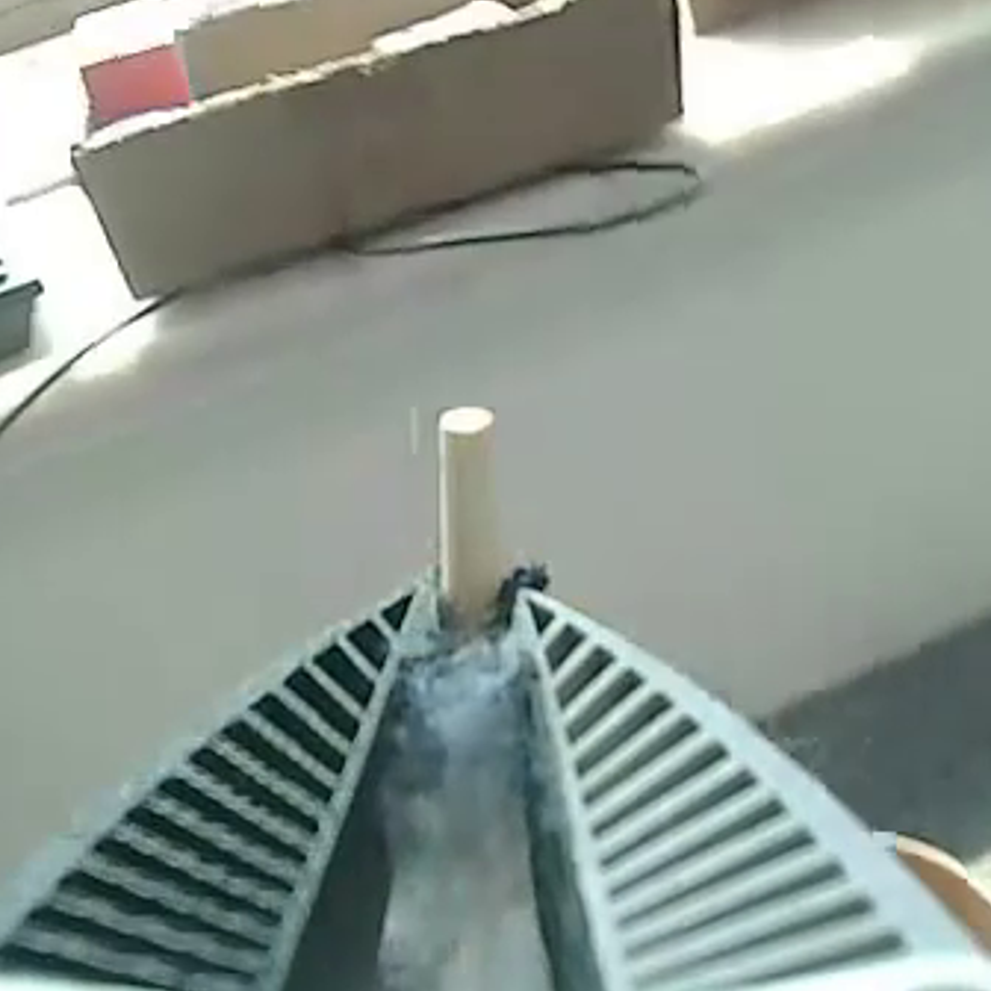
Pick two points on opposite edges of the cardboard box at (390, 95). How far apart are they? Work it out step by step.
Actual size: about 18.5 cm
Edges: (83, 187), (674, 12)
Size in the image = sqrt((674 - 83)^2 + (187 - 12)^2) = 616 px
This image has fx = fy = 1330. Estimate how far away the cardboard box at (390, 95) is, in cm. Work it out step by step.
Depth = focal length * actual size / size in the image = 1330 * 18.5 / 616 = 39.9 cm
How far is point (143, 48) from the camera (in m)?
0.42
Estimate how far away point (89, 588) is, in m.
0.46
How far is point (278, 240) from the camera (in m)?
0.41
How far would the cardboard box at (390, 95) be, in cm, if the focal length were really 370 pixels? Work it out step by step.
Depth = focal length * actual size / size in the image = 370 * 18.5 / 616 = 11.1 cm
